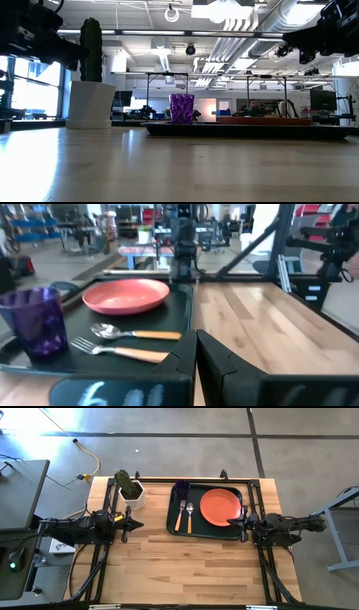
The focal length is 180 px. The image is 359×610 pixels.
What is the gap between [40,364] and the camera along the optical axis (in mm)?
322

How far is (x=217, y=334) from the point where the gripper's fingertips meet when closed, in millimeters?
313

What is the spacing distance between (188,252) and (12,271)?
13.686 ft

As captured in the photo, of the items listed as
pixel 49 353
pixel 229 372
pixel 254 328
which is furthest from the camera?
pixel 254 328

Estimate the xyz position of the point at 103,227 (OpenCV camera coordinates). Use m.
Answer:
(-1.936, -1.986, 4.514)

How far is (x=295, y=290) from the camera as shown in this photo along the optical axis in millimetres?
760

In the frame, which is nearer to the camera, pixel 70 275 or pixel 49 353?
pixel 49 353

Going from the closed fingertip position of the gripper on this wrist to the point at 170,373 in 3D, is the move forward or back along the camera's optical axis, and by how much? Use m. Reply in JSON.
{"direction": "back", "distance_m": 0.052}

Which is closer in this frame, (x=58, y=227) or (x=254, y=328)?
(x=254, y=328)

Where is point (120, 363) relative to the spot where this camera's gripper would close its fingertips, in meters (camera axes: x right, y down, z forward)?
(-0.119, 0.083, 0.217)

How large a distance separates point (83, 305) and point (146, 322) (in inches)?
9.23

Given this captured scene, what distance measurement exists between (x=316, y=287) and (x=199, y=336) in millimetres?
863

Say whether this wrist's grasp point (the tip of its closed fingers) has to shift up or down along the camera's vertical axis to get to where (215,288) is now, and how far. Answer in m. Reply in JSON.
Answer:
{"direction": "up", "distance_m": 0.088}

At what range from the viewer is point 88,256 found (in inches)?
189.55

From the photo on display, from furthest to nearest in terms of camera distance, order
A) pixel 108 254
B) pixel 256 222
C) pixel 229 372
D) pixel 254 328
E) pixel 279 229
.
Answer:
pixel 108 254
pixel 256 222
pixel 279 229
pixel 254 328
pixel 229 372

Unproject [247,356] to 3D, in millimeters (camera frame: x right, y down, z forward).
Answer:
(127, 94, 344)

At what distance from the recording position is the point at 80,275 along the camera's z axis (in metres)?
3.434

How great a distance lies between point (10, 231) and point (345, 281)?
16.444 feet

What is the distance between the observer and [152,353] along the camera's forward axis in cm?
32.7

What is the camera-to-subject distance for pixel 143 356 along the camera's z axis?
0.326 m

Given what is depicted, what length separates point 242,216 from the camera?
412.2 centimetres

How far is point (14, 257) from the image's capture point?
10.933 feet

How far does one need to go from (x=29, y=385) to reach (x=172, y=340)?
25.0cm

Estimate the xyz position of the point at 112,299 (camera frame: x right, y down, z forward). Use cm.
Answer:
(-22.3, -2.4, 58.8)

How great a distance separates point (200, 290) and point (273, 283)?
31.7 centimetres

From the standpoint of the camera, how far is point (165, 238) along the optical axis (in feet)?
1.847

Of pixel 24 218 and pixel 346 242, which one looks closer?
pixel 346 242
